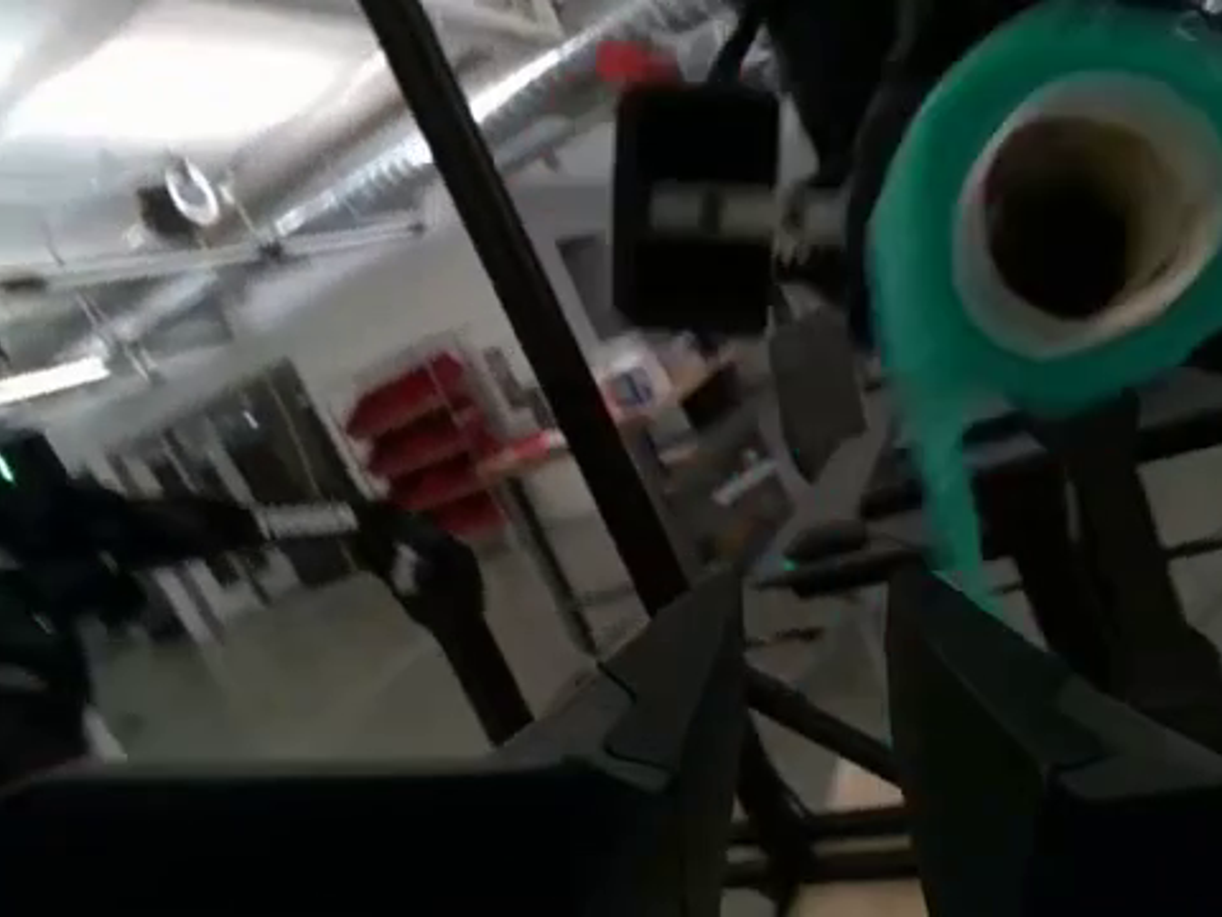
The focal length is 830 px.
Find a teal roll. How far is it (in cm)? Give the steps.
Position in the image: (958, 368)
Endpoints: (905, 141), (1159, 373)
Size in pixels = sqrt((1159 - 905)^2 + (373 - 141)^2) = 344 px
Real size: about 4.5 cm
Depth = focal length * real size / size in pixels = 830 * 4.5 / 344 = 10.9 cm
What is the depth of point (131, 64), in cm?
328.7
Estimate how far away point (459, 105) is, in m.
0.623
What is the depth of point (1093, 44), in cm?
9.3
